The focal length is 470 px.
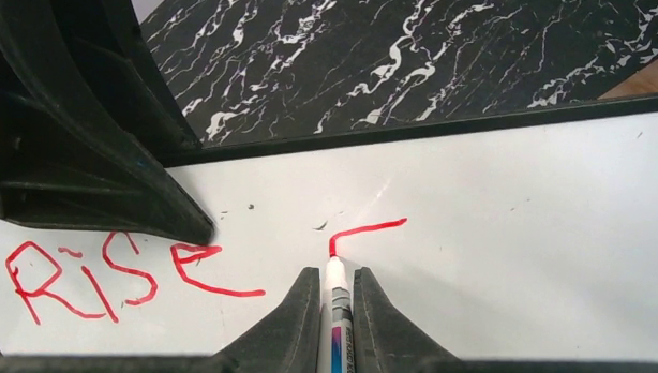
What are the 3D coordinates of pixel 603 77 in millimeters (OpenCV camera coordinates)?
(256, -101, 428)

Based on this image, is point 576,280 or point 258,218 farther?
point 258,218

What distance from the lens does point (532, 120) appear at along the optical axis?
16.0 centimetres

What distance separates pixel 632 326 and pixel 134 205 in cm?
19.8

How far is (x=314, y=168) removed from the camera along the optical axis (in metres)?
0.187

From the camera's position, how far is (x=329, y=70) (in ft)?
1.768

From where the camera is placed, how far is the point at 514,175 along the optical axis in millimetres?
167

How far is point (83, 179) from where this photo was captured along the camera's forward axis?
0.178m

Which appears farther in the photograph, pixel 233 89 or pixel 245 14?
pixel 245 14

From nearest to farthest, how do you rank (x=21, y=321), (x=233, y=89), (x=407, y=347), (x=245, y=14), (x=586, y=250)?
(x=407, y=347) < (x=586, y=250) < (x=21, y=321) < (x=233, y=89) < (x=245, y=14)

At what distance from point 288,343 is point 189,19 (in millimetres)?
667

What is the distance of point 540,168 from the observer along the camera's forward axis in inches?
6.45

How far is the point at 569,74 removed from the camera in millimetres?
441

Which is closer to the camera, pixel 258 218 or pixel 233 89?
pixel 258 218

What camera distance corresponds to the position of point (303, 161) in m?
0.187

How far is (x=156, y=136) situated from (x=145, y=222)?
0.120ft

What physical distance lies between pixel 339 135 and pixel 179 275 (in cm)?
10.5

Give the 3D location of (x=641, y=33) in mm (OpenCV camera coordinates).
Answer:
(298, -145, 439)

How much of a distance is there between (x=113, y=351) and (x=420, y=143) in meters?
0.190

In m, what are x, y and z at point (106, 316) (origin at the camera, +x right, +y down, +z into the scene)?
(-0.115, 0.067, 0.239)

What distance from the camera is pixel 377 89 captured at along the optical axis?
504 mm

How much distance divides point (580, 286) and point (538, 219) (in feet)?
0.099

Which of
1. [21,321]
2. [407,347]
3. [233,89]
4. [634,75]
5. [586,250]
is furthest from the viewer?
[233,89]
